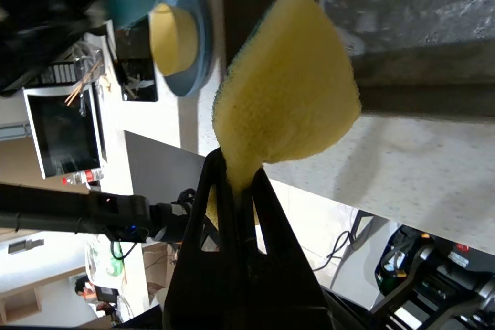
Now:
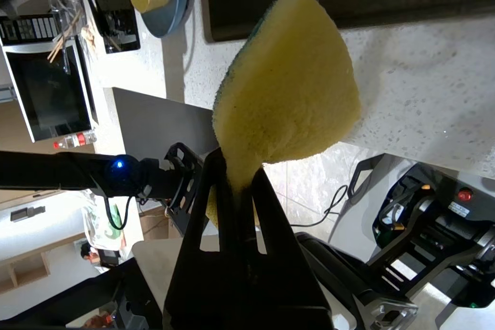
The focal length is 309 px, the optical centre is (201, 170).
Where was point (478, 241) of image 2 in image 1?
[479, 292]
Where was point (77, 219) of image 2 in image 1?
[76, 254]
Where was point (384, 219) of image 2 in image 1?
[386, 265]
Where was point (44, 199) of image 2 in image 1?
[43, 232]
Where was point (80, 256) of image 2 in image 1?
[74, 292]
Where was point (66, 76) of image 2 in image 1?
[81, 118]
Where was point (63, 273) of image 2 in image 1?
[56, 310]
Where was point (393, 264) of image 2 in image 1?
[396, 312]
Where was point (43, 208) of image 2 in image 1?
[42, 242]
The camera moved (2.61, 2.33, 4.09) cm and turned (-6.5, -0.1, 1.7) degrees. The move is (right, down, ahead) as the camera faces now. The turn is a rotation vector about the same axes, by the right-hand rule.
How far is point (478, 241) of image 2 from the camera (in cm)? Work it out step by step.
In image 1: (479, 292)
Lens distortion: small
With the camera's turn undone = (479, 292) rotated by (6.5, 0.1, -1.7) degrees = (473, 245)
Disparity in x = 473 - 478 = -5 px, too small to triangulate
Estimated depth ≈ 79.6 cm
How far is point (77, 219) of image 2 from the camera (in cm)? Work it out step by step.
In image 1: (76, 254)
Lens distortion: small
With the camera's turn undone = (76, 254) rotated by (6.5, 0.1, -1.7) degrees = (82, 221)
Disparity in x = 82 - 77 = 5 px, too small to triangulate
Estimated depth ≈ 335.2 cm
